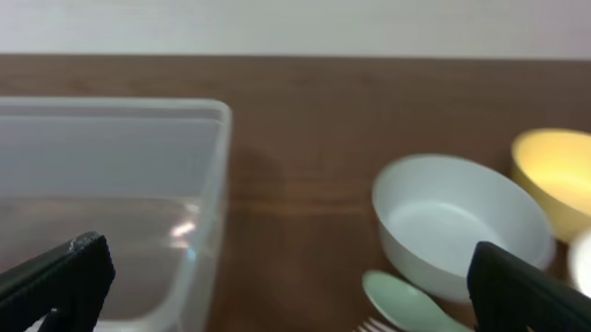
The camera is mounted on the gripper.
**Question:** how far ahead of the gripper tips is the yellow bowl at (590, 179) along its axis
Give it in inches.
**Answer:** The approach-axis offset between the TCP and the yellow bowl at (590, 179) is 8.9 in.

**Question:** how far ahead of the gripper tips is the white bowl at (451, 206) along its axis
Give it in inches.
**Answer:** The approach-axis offset between the TCP and the white bowl at (451, 206) is 7.9 in.

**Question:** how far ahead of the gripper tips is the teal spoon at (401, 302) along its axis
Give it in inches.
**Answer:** The approach-axis offset between the TCP and the teal spoon at (401, 302) is 4.3 in.

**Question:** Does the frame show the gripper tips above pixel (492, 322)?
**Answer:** Yes.

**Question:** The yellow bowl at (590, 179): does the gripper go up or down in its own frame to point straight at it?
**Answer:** In the gripper's frame, pointing straight at the yellow bowl at (590, 179) requires the gripper to move down.

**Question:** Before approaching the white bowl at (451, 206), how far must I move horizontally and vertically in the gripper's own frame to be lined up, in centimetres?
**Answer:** The alignment correction needed for the white bowl at (451, 206) in the gripper frame is 14.5 cm to the right and 12.5 cm down.

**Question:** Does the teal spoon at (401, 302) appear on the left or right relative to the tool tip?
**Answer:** The side of the gripper that the teal spoon at (401, 302) is on is the right.

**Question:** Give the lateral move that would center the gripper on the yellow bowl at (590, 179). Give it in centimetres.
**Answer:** The side-to-side move that centers the gripper on the yellow bowl at (590, 179) is 28.3 cm to the right.

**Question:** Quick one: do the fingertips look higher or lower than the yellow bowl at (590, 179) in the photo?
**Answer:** The fingertips are lower in the photo.

